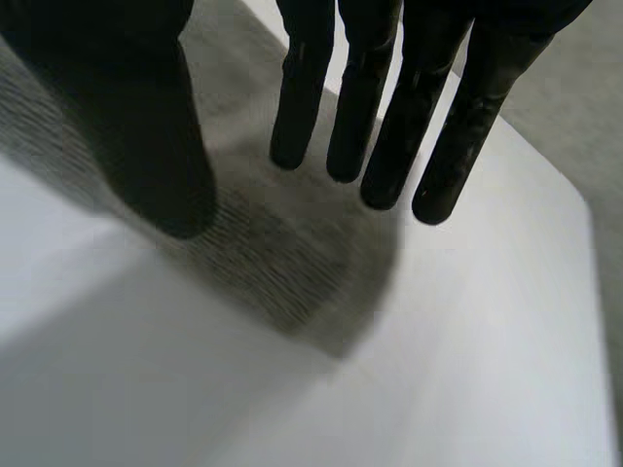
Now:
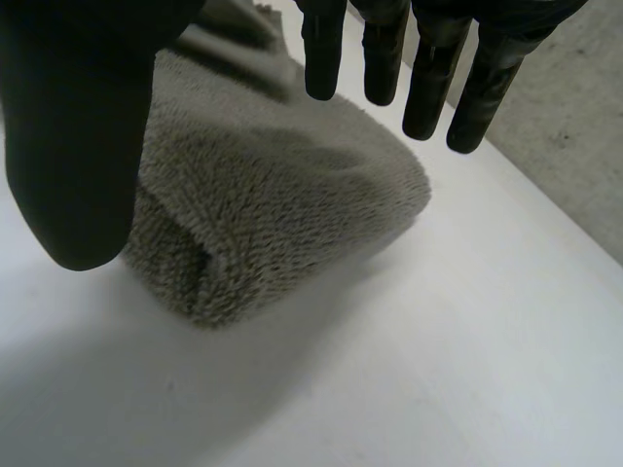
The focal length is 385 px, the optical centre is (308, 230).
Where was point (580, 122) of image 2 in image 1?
out of view
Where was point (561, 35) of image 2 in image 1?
out of view
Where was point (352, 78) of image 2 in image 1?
out of view
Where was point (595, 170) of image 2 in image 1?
out of view
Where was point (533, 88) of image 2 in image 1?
out of view
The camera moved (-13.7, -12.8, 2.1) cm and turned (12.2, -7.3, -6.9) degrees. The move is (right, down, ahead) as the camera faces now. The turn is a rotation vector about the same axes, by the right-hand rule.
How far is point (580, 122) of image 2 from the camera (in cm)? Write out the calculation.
Match in image 1: out of view, so can't triangulate
Depth by eye: about 55.7 cm
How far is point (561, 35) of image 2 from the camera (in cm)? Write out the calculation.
Match in image 1: out of view, so can't triangulate
Depth by eye: about 55.2 cm
